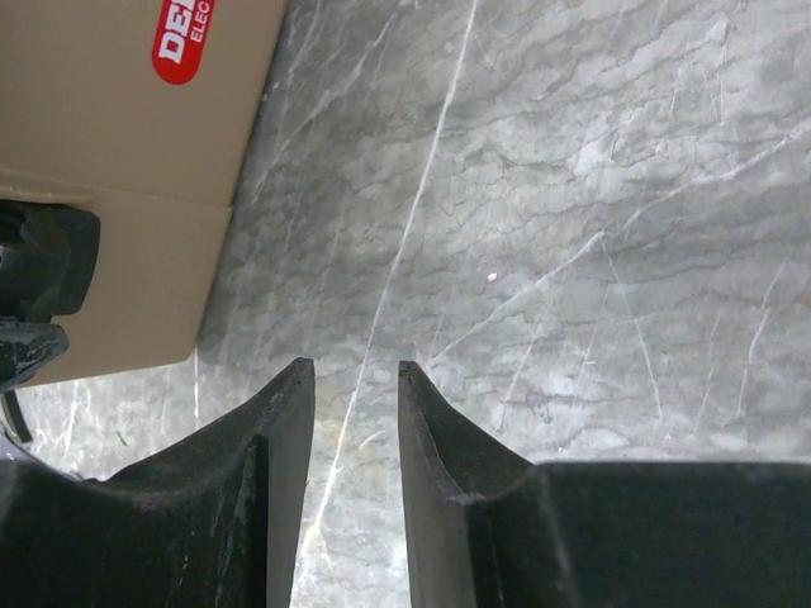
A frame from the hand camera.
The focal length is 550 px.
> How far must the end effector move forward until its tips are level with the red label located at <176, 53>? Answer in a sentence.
The remaining forward travel before the fingers are even with the red label located at <176, 53> is 173 millimetres.
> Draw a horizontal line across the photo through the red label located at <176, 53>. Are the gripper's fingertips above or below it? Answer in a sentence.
The gripper's fingertips appear below the red label located at <176, 53> in the photo.
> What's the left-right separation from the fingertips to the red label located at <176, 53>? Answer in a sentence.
The lateral offset of the red label located at <176, 53> from the gripper fingertips is 88 millimetres to the left.
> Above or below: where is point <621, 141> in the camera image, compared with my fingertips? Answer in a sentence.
In the camera image, point <621, 141> is above the fingertips.
